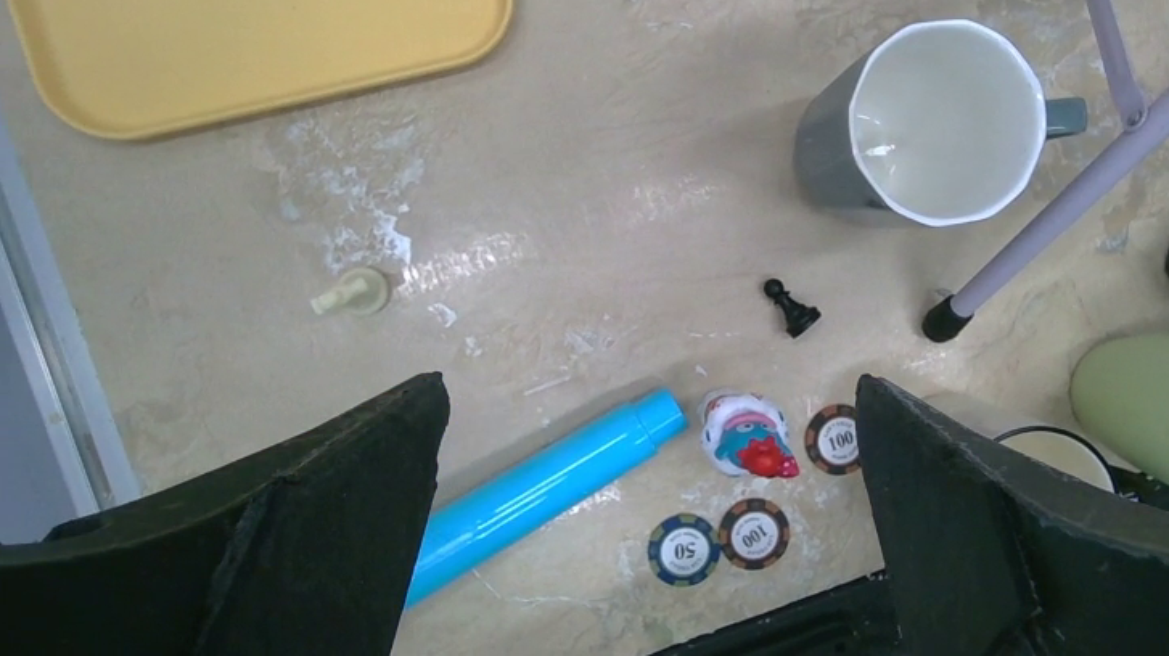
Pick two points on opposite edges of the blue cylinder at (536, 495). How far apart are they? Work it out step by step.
True span ~ 3.1 cm
Endpoints: (517, 465), (550, 518)
Apparent span = sqrt((550 - 517)**2 + (518 - 465)**2) = 62 px
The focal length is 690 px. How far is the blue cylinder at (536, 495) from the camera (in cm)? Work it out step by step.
Distance = focal length * true span / apparent span = 690 * 3.1 / 62 = 34.5 cm
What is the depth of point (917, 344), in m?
0.39
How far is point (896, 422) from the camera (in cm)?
12.0
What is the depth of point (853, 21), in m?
0.38
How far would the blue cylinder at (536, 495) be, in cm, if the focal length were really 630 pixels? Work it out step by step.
Distance = focal length * true span / apparent span = 630 * 3.1 / 62 = 31.5 cm
